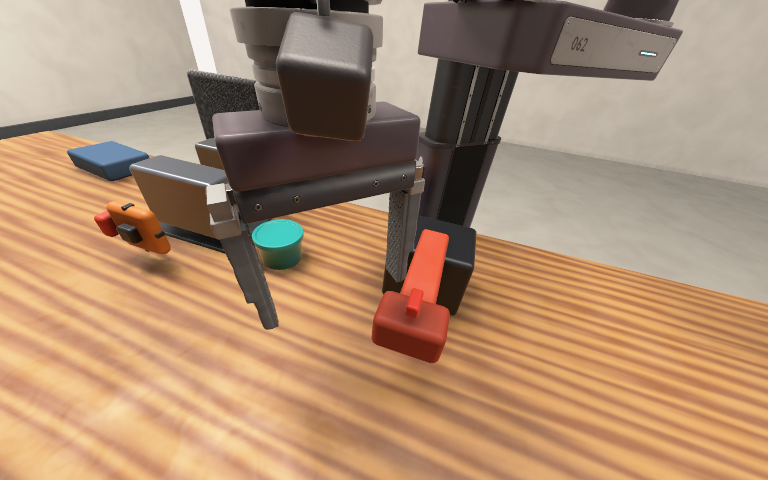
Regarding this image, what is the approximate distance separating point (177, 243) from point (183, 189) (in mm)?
122

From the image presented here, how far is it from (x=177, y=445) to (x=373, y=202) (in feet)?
6.763

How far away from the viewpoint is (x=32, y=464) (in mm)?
240

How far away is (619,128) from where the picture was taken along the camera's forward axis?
11.754 ft

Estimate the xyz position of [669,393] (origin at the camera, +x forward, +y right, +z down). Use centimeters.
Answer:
(34.5, 36.4, 19.6)

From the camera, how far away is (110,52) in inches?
126.89

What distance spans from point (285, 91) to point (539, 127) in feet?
15.267

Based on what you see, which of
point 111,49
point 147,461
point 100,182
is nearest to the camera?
point 147,461

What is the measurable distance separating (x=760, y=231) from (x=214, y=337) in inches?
166.10

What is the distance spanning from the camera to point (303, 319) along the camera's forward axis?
384 millimetres

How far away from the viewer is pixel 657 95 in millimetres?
3298

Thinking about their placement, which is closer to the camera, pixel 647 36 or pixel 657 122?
pixel 647 36

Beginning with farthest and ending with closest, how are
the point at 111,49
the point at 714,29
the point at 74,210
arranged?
the point at 111,49 > the point at 714,29 > the point at 74,210

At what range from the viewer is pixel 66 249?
45.1 cm

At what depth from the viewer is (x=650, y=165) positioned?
3703 millimetres

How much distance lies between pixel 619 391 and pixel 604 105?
4494 mm

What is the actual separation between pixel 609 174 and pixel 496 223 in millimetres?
2319

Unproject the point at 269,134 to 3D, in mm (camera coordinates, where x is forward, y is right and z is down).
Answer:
(129, -55, -50)

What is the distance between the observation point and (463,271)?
354mm

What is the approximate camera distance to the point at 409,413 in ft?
0.984

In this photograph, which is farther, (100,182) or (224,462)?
(100,182)

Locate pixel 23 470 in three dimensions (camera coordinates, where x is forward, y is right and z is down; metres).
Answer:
(0.237, -0.315, 0.201)

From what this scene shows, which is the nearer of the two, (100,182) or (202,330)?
(202,330)
